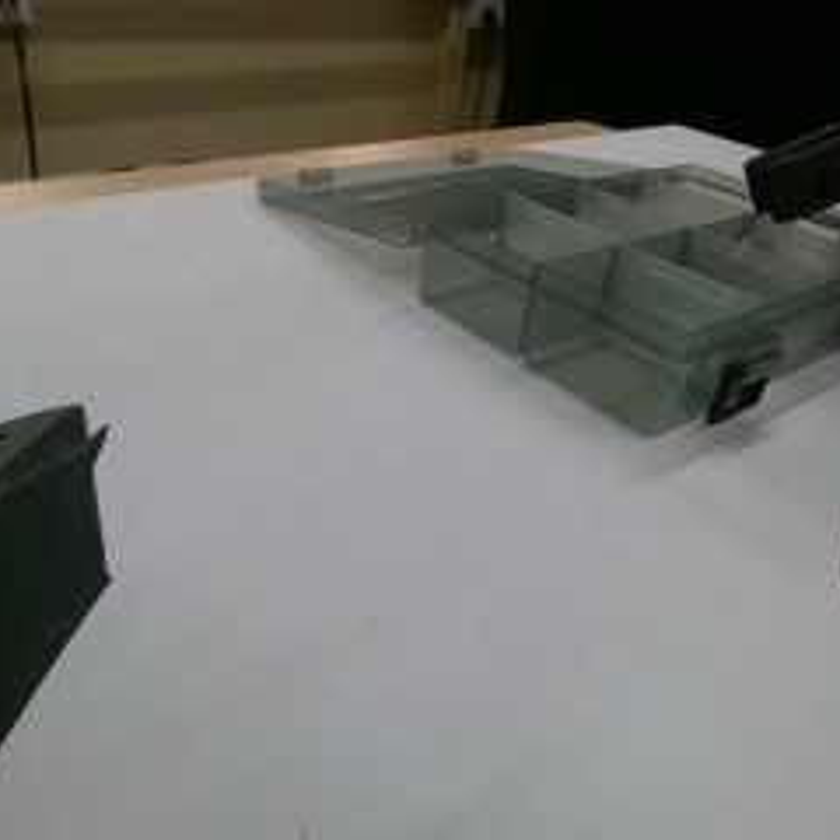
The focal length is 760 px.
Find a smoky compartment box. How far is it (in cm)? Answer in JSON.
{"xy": [610, 267], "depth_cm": 29.8}
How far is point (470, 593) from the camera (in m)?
0.196
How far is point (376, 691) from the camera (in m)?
0.169
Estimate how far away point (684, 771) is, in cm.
15.9
